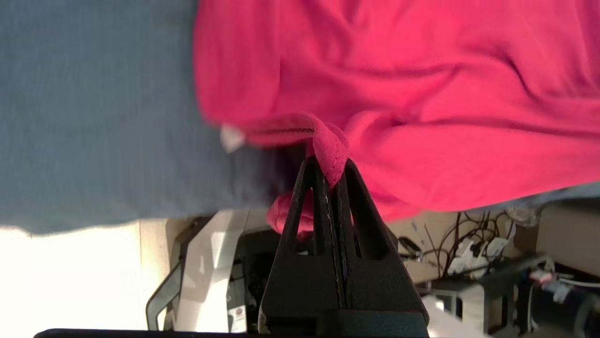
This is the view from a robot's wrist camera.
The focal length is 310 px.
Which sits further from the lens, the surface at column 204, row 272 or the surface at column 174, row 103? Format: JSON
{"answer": "surface at column 204, row 272"}
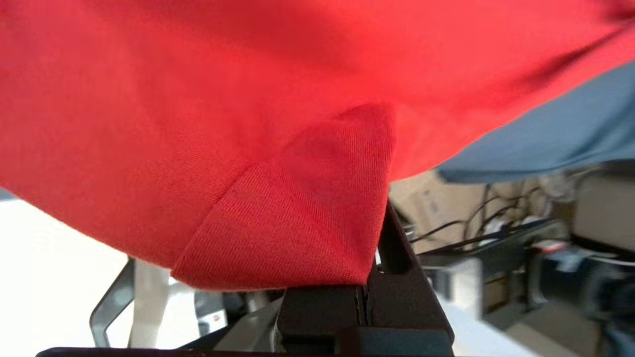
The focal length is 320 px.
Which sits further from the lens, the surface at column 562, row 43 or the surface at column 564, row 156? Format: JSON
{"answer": "surface at column 564, row 156"}
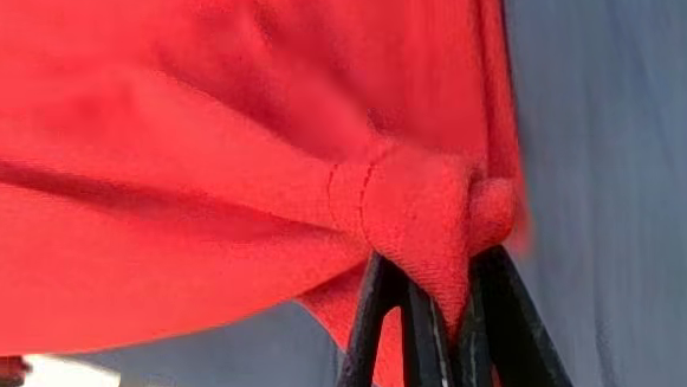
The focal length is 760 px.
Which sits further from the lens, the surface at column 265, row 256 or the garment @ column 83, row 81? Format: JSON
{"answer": "garment @ column 83, row 81"}
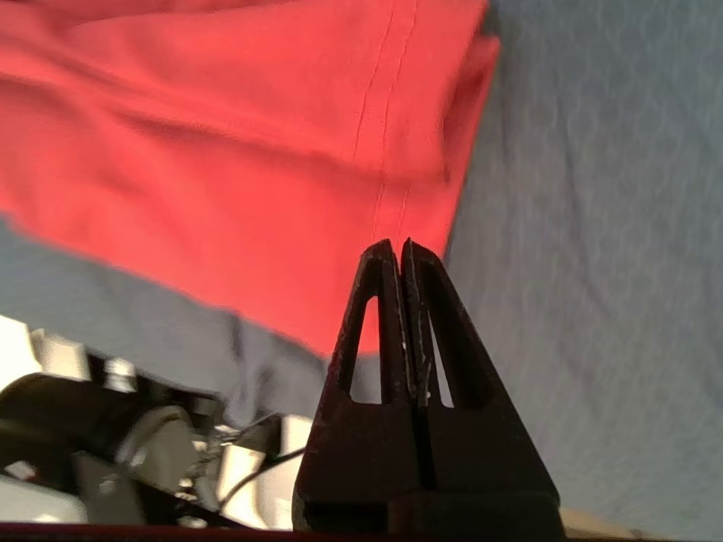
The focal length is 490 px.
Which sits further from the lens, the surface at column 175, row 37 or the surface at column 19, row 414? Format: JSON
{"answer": "surface at column 19, row 414"}
